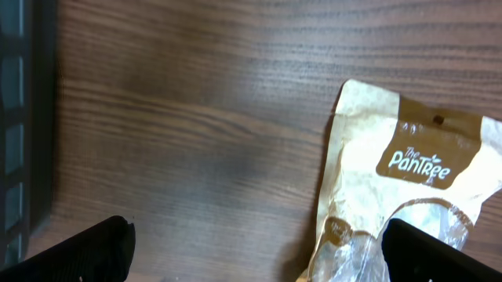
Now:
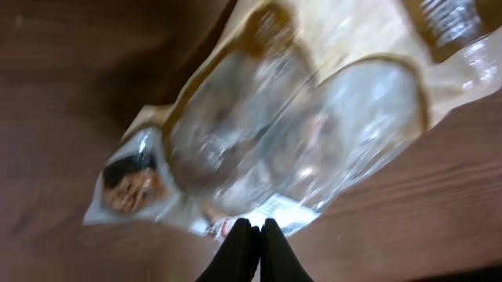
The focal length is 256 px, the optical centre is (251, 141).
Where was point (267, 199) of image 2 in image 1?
out of view
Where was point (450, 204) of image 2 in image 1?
out of view
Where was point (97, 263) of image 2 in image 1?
out of view
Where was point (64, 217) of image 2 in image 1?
out of view
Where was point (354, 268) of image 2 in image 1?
out of view
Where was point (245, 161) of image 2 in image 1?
out of view
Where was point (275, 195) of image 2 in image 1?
out of view
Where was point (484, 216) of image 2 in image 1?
out of view
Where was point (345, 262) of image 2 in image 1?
out of view
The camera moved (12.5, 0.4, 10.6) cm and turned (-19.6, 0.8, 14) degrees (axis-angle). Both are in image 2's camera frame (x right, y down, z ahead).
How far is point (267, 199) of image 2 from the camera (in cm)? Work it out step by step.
Same point in image 1: out of view, so can't triangulate
Depth by eye: about 13.0 cm
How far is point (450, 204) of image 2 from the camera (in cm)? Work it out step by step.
Same point in image 1: out of view, so can't triangulate
Depth by eye: about 23.4 cm
